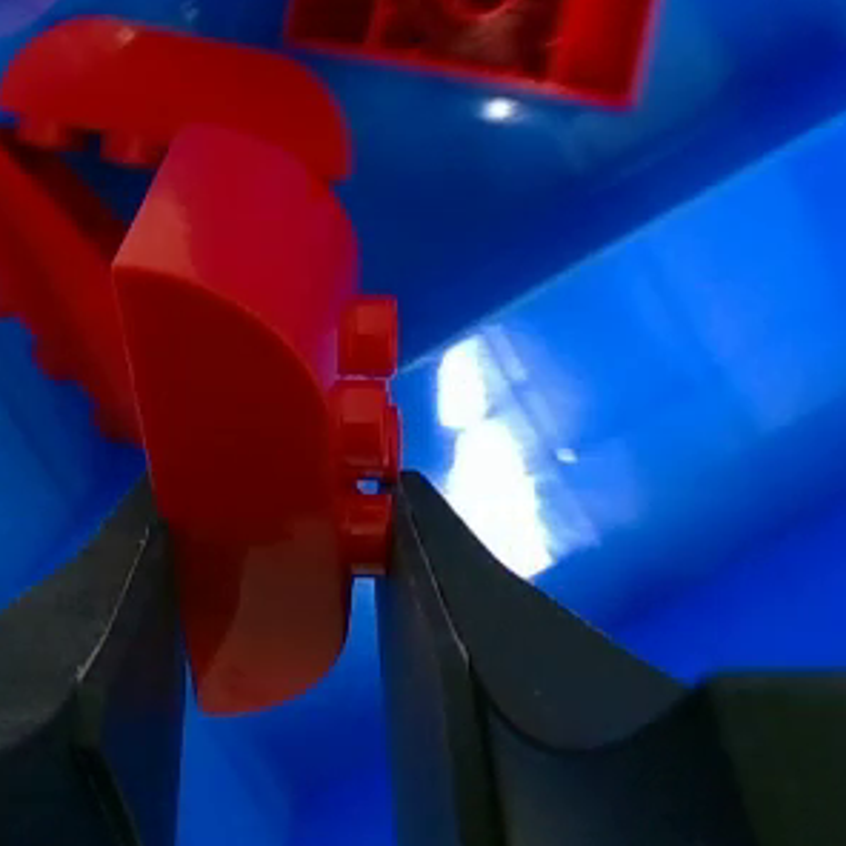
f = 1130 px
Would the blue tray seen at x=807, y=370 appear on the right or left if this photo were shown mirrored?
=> Left
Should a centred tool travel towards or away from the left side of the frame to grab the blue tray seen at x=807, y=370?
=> Away from
